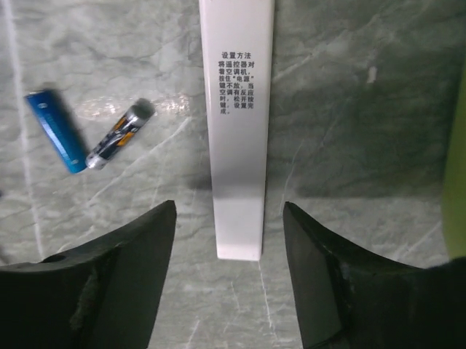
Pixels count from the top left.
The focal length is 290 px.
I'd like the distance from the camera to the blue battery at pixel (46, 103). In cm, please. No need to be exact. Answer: Approximately 13cm.
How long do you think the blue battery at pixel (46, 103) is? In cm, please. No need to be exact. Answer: Roughly 4cm.
